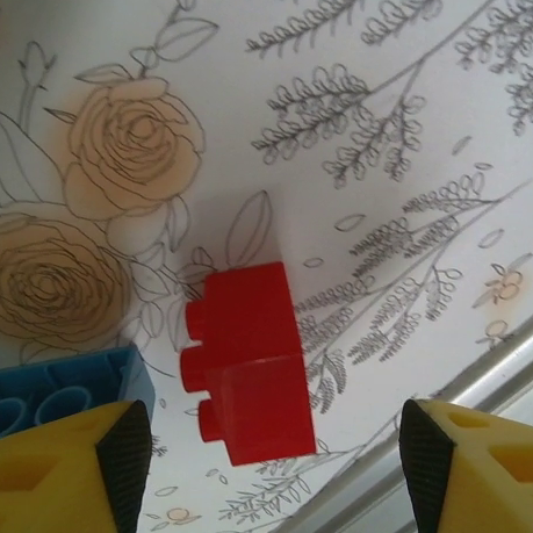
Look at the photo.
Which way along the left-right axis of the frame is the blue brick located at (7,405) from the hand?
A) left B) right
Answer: A
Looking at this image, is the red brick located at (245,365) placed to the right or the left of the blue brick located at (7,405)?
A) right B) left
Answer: A
